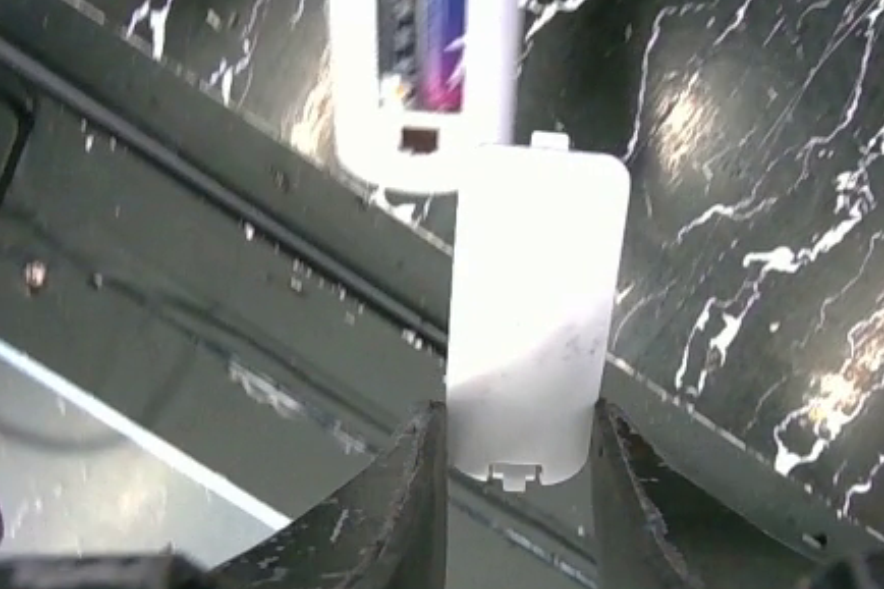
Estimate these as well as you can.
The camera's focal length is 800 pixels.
(1) Would the white cover at [534, 272] go between two walls 1.4 centimeters apart? Write 1 for yes and 0 for no.
Solution: 0
(2) Which has the lower depth value, the battery at [436, 5] or the white cover at [534, 272]?
Solution: the white cover
